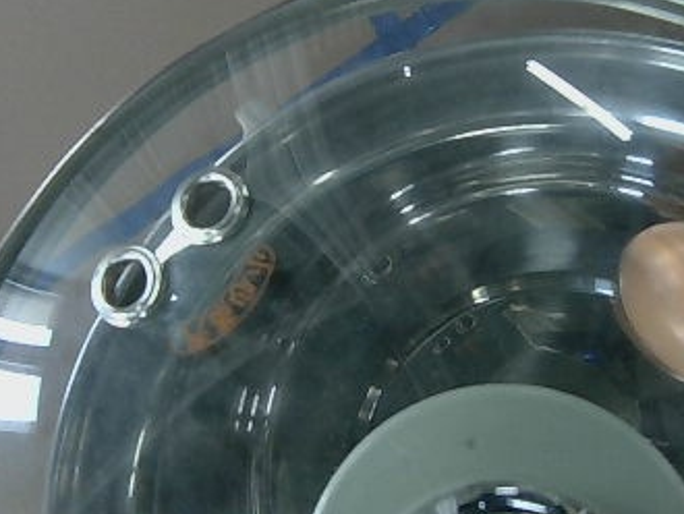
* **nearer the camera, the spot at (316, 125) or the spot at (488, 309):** the spot at (316, 125)
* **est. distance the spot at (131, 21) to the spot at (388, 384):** 18.7 cm
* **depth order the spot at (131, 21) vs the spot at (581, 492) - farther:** the spot at (131, 21)
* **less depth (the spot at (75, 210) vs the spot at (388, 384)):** the spot at (75, 210)
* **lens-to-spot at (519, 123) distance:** 22.4 cm
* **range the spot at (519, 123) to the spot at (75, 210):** 10.4 cm
